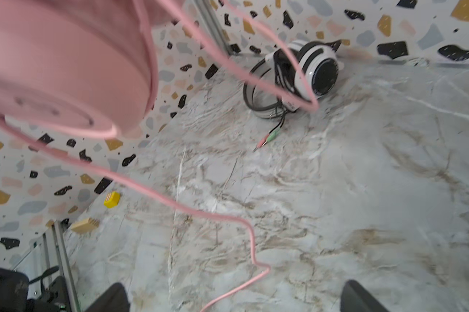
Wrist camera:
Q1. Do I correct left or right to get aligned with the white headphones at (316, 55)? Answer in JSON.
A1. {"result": "right"}

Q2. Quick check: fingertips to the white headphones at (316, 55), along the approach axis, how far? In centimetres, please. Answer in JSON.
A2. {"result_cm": 41.1}

